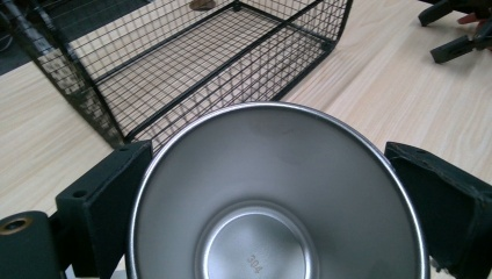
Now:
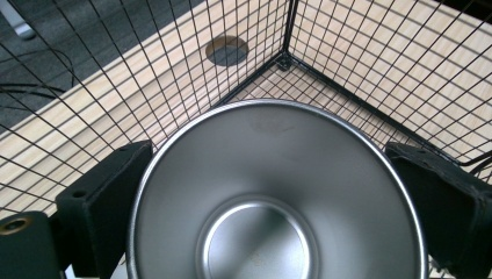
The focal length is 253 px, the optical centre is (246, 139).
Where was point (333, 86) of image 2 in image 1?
[265, 15]
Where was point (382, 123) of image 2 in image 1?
[293, 30]
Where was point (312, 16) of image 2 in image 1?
out of view
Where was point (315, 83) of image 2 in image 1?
[254, 15]
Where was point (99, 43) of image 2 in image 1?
hidden
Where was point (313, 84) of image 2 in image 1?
[254, 15]
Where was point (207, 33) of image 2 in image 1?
out of view
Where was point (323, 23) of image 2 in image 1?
out of view
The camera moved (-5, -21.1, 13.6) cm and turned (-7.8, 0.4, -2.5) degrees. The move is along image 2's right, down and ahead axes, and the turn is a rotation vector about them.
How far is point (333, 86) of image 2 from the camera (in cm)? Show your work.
Match in image 1: (265, 15)
Lens distortion: small
Without the rotation = (265, 15) rotated by (7.8, -0.4, 2.5) degrees = (271, -30)
Shift in y = -30 − 86 = -116 px
Pixels from centre = -30 − 139 = -169 px
Depth = (focal length × move down − pixels from centre × move ahead) ÷ shift = (253 × (-21.1) − (-169) × 13.6) ÷ (-116) = (-5338.3 − (-2298.4)) ÷ (-116) = -3039.9 ÷ (-116) = 26.2 cm
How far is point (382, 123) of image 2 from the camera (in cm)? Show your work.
Match in image 1: (293, 30)
Lens distortion: small
Without the rotation = (293, 30) rotated by (7.8, -0.4, 2.5) degrees = (300, -11)
Shift in y = -11 − 123 = -134 px
Pixels from centre = -11 − 139 = -150 px
Depth = (focal length × move down − pixels from centre × move ahead) ÷ shift = (253 × (-21.1) − (-150) × 13.6) ÷ (-134) = (-5338.3 − (-2040)) ÷ (-134) = -3298.3 ÷ (-134) = 24.6 cm
